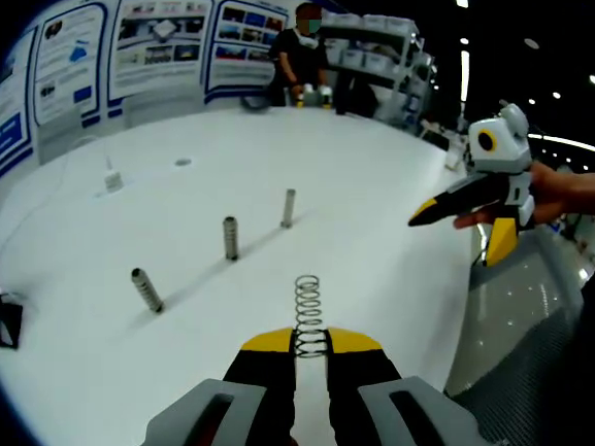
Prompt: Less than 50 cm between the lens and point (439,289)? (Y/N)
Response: Y

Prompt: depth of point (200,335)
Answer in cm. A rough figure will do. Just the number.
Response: 17

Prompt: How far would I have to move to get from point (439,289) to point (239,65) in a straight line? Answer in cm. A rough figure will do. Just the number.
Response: 256

